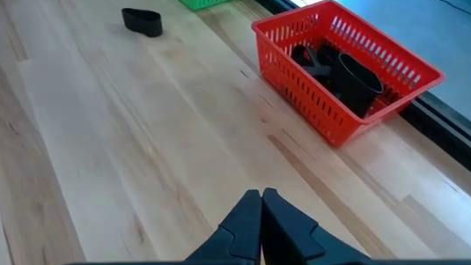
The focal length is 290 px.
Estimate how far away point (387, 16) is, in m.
2.03
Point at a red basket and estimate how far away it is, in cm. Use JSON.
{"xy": [313, 25], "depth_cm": 32.6}
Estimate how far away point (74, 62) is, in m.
0.32
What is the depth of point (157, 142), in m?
0.26
